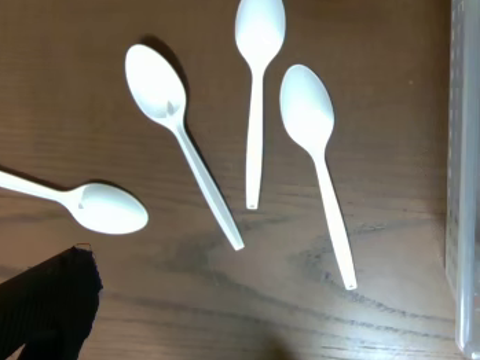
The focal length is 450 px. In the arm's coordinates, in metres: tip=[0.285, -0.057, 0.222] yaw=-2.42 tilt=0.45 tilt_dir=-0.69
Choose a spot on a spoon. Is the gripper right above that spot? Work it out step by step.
Spoon: at (306, 103)
Spot straight below the gripper: (323, 160)
Error right in the image ~ -0.013 m
Error up in the image ~ 0.041 m
Image right, in the arm's axes = (cos(yaw), sin(yaw)) = (cos(-2.42), sin(-2.42)) = (-0.751, -0.661)
Image up, in the arm's axes = (-sin(yaw), cos(yaw)) = (0.661, -0.751)
Move = error right * image right + error up * image up = -0.013 * (-0.751, -0.661) + 0.041 * (0.661, -0.751) = (0.037, -0.022) m
Goal = tip + move = (0.285, -0.057) + (0.037, -0.022) = (0.322, -0.079) m
Length of the move = sqrt(0.037**2 + (-0.022)**2) = 0.043 m
Lined up (within 0.02 m)? 0.043 >= 0.02, so no
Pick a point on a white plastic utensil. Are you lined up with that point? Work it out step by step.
White plastic utensil: at (260, 24)
Spot straight below the gripper: (323, 160)
Error right in the image ~ -0.047 m
Error up in the image ~ 0.098 m
Image right, in the arm's axes = (cos(yaw), sin(yaw)) = (cos(-2.42), sin(-2.42)) = (-0.751, -0.661)
Image up, in the arm's axes = (-sin(yaw), cos(yaw)) = (0.661, -0.751)
Move = error right * image right + error up * image up = -0.047 * (-0.751, -0.661) + 0.098 * (0.661, -0.751) = (0.100, -0.043) m
Goal = tip + move = (0.285, -0.057) + (0.100, -0.043) = (0.385, -0.100) m
Length of the move = sqrt(0.100**2 + (-0.043)**2) = 0.109 m
Lined up (within 0.02 m)? 0.109 >= 0.02, so no
